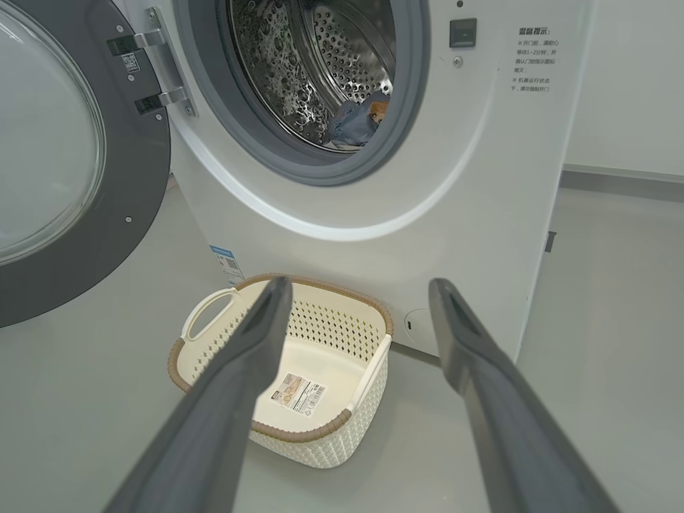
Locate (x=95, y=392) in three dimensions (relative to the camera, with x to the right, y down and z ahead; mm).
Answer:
(-431, 237, 603)

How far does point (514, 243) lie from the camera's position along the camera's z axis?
352 mm

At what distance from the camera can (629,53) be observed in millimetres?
664

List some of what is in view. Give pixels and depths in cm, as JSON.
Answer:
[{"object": "door", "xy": [130, 185], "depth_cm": 44.7}, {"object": "clothes", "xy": [356, 120], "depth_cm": 47.7}]

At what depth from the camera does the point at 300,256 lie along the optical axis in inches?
21.54

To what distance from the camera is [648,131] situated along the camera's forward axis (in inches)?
28.60

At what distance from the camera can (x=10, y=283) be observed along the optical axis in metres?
0.375

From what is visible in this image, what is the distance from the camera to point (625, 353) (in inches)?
20.48

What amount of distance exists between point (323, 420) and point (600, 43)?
88.4 cm

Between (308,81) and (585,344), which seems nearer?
(585,344)

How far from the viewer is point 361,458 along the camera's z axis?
1.533ft

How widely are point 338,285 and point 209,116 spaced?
0.303 meters

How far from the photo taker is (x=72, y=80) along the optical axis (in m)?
0.348

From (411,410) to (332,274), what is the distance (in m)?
0.230

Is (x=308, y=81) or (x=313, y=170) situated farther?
(x=308, y=81)

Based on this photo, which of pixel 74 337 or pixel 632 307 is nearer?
pixel 632 307

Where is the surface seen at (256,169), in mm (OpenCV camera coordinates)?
(-122, -125, 499)

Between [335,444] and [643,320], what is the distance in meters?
0.540
